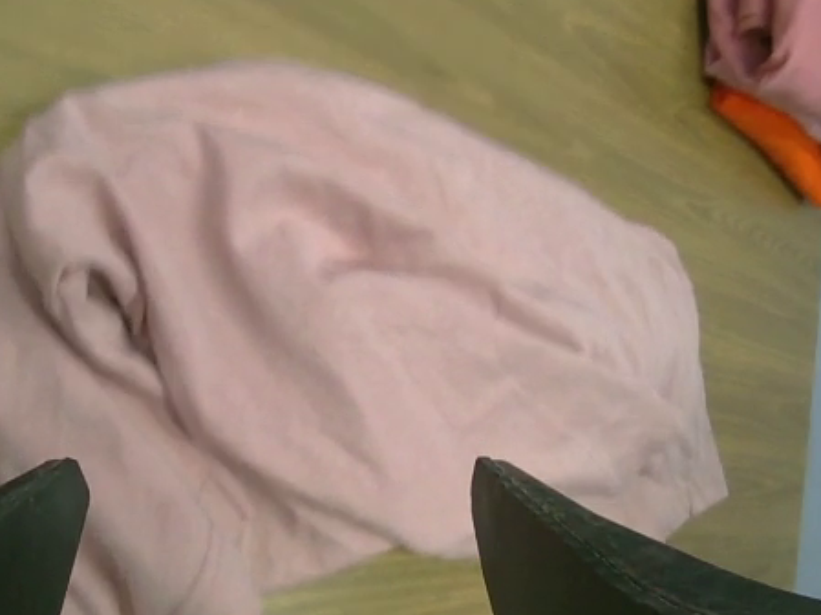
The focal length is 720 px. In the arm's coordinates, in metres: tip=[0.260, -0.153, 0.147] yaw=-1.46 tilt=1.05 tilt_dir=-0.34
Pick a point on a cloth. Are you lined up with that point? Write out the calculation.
Cloth: pixel (277, 295)
Spot straight below the gripper: (68, 445)
Offset right in the picture ≈ 0.074 m
Offset up in the picture ≈ 0.056 m
Picture right, in the arm's axes = (cos(yaw), sin(yaw)) = (cos(-1.46), sin(-1.46)) = (0.111, -0.994)
Picture up, in the arm's axes = (-sin(yaw), cos(yaw)) = (0.994, 0.111)
Move = offset right × picture right + offset up × picture up = 0.074 × (0.111, -0.994) + 0.056 × (0.994, 0.111) = (0.064, -0.067) m
New position = tip + move = (0.260, -0.153) + (0.064, -0.067) = (0.324, -0.220) m
Length of the move = √(0.064² + (-0.067)²) = 0.093 m
Lined up (within 0.02 m)? 0.093 ≥ 0.02, so no
